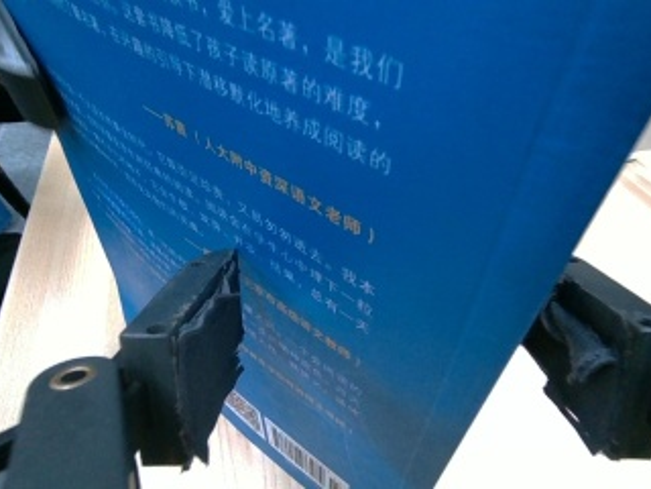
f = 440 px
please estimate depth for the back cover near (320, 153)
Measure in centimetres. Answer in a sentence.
Along the camera's viewing axis, the back cover near (320, 153) is 7.6 centimetres out.
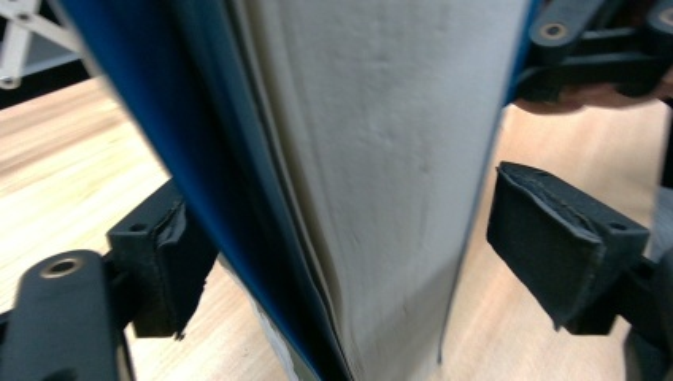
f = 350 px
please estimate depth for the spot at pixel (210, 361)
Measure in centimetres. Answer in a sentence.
Along the camera's viewing axis, the spot at pixel (210, 361) is 17.5 centimetres out.
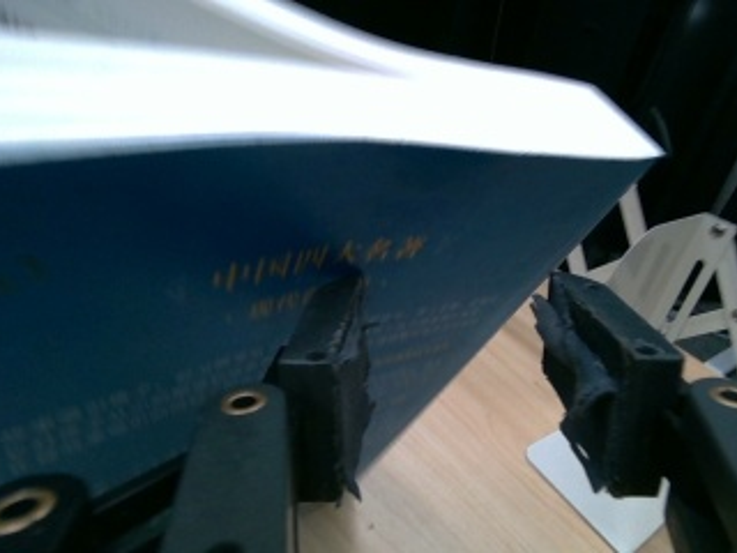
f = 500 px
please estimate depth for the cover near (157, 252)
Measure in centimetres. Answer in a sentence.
Along the camera's viewing axis, the cover near (157, 252) is 8.5 centimetres out.
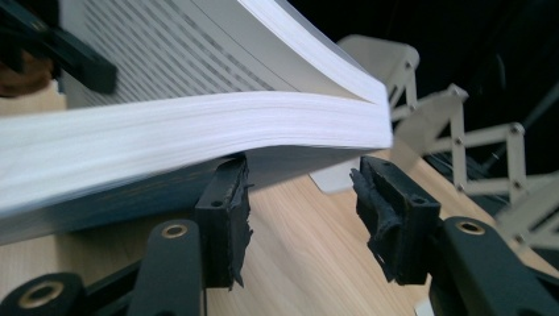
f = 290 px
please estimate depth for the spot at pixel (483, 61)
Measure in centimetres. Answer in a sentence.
Along the camera's viewing axis, the spot at pixel (483, 61) is 137.1 centimetres out.
